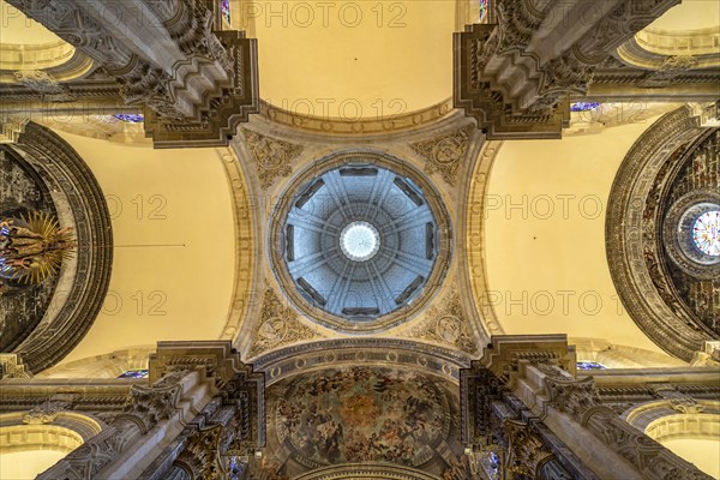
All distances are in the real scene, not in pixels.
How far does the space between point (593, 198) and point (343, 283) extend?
10270 mm

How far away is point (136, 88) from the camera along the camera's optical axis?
7.47m

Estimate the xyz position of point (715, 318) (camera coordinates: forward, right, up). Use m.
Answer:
(12.20, 9.93, -2.19)

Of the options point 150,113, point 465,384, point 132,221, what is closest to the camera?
point 150,113

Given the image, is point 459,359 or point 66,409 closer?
point 66,409

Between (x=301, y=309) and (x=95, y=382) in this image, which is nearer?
(x=95, y=382)

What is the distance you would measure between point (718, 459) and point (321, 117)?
13841 mm

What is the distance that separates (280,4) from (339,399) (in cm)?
1327

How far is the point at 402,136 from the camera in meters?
14.8

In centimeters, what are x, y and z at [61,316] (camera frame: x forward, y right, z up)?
(1359, -927, -237)

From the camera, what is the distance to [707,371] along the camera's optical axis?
1034 cm

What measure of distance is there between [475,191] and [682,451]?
8.54 meters

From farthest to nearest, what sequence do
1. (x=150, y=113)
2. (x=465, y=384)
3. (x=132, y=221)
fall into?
1. (x=132, y=221)
2. (x=465, y=384)
3. (x=150, y=113)

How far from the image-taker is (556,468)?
24.9 feet

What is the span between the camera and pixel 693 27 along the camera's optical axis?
8.70 meters

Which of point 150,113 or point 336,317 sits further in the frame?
point 336,317

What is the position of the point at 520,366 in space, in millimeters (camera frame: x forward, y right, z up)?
(10539, 3864, -3054)

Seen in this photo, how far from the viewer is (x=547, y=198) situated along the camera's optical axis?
14.5 meters

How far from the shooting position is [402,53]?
13.9 meters

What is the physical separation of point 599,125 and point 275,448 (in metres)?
14.9

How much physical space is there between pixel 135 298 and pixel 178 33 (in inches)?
406

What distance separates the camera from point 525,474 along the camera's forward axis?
8930 millimetres

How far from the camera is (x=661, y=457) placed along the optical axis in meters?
6.02
